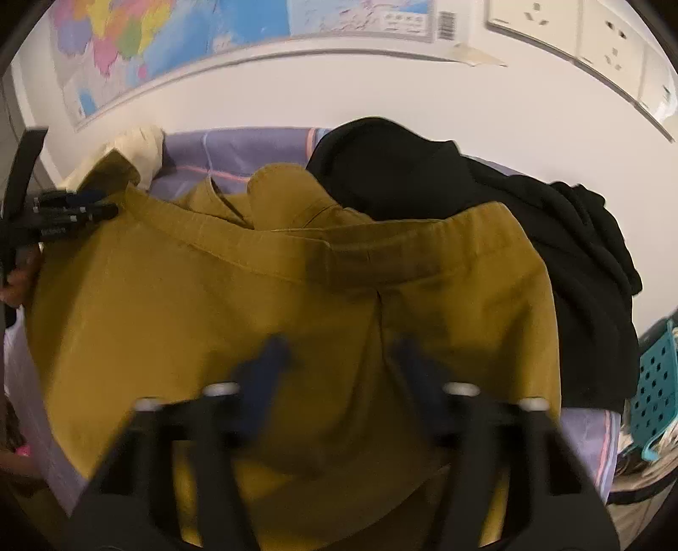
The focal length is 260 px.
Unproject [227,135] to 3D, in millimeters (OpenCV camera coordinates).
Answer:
(-149, -178, 284)

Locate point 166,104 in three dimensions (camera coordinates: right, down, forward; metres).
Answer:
(-0.270, -0.259, 0.271)

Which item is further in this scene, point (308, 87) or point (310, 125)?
point (310, 125)

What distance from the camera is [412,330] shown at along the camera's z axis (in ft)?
0.391

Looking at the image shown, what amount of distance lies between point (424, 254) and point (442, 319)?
1.31 inches

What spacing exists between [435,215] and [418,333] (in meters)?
0.072

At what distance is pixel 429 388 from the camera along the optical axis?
0.075 m

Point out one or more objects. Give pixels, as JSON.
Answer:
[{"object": "teal basket", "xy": [656, 381]}, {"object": "black garment", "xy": [508, 203]}]

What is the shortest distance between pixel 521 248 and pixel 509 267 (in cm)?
1.2

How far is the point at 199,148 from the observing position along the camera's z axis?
301 millimetres

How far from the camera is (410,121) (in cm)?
22.0

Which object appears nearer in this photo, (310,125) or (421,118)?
(421,118)

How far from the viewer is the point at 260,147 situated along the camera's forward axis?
0.279 m

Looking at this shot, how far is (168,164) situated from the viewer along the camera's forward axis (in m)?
0.336

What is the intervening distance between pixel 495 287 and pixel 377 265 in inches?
2.41

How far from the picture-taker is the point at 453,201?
0.147 metres

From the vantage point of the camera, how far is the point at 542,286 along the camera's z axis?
98mm
